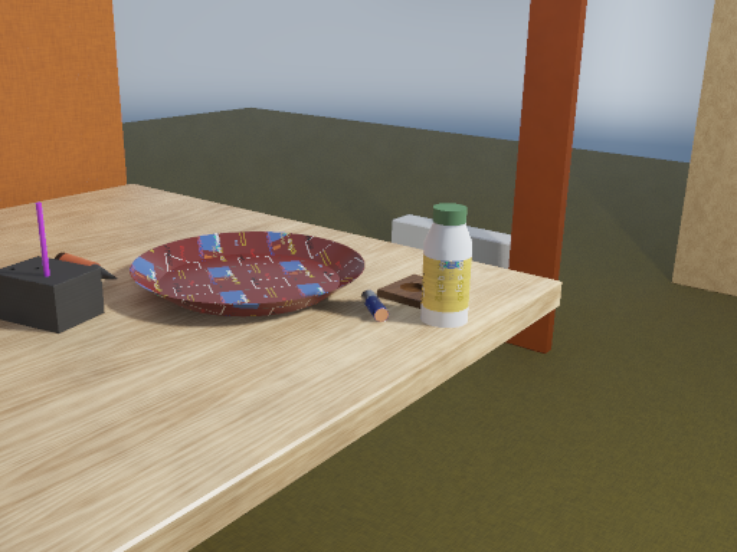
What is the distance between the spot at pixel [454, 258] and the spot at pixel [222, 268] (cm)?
27.4 cm
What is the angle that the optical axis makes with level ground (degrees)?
19°
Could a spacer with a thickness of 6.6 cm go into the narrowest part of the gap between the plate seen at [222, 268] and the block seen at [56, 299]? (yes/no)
no
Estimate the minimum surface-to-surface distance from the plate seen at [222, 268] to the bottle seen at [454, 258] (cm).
6.8 cm
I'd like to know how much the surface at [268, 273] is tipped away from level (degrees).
0°
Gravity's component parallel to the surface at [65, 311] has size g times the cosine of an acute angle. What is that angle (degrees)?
0°
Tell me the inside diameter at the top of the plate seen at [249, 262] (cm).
23.1 cm
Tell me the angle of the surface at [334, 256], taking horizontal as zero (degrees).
37°
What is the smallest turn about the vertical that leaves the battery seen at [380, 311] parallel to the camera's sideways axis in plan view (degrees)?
76°
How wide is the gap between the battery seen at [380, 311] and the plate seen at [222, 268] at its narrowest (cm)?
1.4 cm
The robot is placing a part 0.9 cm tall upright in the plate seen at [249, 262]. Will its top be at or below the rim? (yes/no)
yes
